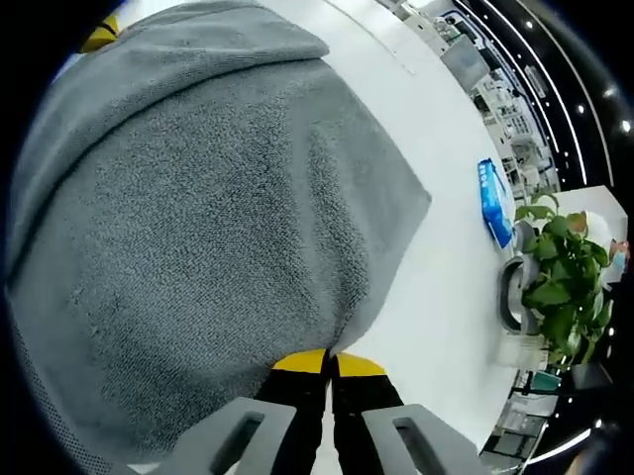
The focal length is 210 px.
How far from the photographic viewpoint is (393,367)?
5.61 inches

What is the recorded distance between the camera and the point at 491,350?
30.4 centimetres

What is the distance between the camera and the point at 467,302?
21.9cm

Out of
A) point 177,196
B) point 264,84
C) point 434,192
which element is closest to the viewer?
point 177,196

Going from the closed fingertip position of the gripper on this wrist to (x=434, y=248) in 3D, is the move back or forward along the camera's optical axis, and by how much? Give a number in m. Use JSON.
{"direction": "forward", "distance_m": 0.054}

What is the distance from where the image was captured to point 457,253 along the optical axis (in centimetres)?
21.0

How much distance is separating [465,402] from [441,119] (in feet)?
1.61

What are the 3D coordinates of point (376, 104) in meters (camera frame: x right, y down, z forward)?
(0.051, -0.148, 0.164)

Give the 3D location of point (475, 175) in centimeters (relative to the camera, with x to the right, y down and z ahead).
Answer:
(28.6, -14.8, 30.2)

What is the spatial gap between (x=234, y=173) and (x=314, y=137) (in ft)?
0.19

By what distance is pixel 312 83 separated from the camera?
0.396ft

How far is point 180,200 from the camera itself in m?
0.08

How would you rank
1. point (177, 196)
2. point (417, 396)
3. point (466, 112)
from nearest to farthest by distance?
point (177, 196), point (417, 396), point (466, 112)

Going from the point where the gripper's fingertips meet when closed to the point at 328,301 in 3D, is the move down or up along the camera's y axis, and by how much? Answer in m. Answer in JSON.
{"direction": "up", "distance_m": 0.028}

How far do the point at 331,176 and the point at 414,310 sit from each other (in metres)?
0.12

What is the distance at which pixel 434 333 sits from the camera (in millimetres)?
174

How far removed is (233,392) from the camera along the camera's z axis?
8.3 centimetres

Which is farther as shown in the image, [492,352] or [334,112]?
[492,352]

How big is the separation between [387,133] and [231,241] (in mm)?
164

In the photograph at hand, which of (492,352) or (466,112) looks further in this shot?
(466,112)

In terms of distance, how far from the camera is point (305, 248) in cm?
11.2

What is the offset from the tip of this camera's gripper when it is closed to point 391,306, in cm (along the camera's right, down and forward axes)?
(3.7, -1.7, 1.7)

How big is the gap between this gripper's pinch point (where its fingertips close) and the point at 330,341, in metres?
0.01

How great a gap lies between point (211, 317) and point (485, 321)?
38.6 cm

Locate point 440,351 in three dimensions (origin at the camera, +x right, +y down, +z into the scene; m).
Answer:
(0.122, 0.105, 0.180)

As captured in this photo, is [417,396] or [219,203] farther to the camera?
[417,396]

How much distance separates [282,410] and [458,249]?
0.24m
